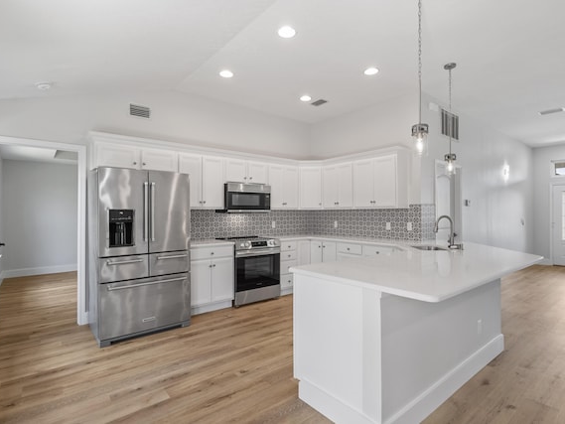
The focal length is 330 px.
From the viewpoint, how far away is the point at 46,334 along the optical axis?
3.81m

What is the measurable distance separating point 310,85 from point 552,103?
13.6 feet

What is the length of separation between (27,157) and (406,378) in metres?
7.95

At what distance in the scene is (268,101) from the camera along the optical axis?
5305 millimetres

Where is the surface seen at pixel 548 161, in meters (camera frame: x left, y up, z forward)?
(-6.88, 1.31, 8.21)

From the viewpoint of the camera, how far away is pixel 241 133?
5.61m

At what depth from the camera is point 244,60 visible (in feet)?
12.6

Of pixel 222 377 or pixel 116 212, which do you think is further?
pixel 116 212

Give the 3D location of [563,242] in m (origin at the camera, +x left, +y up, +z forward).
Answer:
(-7.03, -0.77, 7.93)

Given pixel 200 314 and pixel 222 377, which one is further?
pixel 200 314

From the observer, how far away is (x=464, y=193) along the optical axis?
569 centimetres

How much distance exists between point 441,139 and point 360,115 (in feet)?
4.51

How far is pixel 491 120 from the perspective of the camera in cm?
623

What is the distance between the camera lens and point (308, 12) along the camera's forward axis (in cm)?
285

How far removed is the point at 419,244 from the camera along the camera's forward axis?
4.49 m

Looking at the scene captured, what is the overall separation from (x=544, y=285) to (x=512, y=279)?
1.82 ft

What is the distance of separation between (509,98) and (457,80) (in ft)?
4.49

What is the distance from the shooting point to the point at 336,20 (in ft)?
9.72

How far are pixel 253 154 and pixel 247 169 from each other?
1.15 feet

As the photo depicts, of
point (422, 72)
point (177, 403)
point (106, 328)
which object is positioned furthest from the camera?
point (422, 72)

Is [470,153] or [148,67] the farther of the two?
[470,153]

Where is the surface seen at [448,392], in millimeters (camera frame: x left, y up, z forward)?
(-1211, -1317, 2343)

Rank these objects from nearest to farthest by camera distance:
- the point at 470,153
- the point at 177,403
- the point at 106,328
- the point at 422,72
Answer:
the point at 177,403 → the point at 106,328 → the point at 422,72 → the point at 470,153
